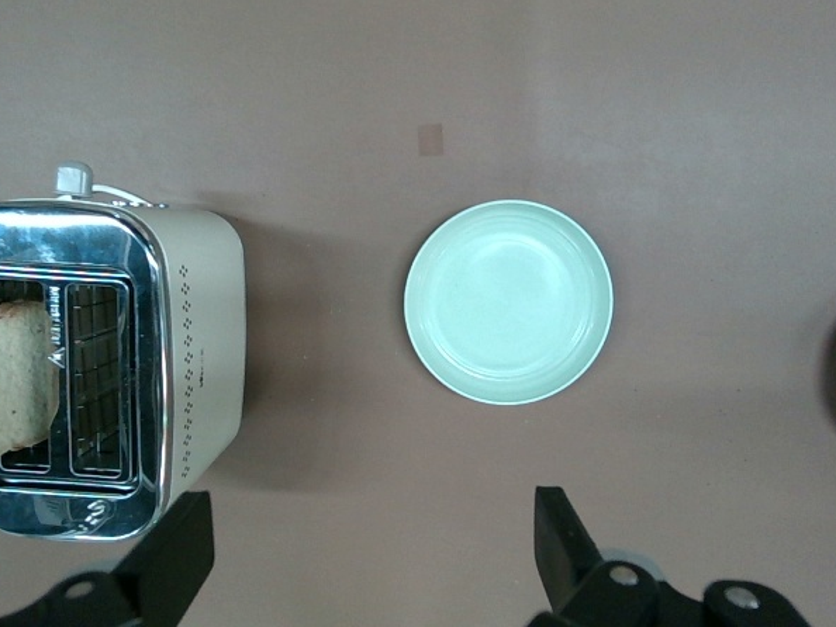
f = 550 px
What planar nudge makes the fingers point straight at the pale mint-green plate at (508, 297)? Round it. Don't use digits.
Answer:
Right: four inches and up: one inch
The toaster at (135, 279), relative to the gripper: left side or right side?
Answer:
Left
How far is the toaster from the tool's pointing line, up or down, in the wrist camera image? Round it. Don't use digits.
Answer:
Up: two inches
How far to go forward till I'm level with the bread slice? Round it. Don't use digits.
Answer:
Eight inches
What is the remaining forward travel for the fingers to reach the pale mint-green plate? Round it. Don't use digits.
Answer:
Fifteen inches
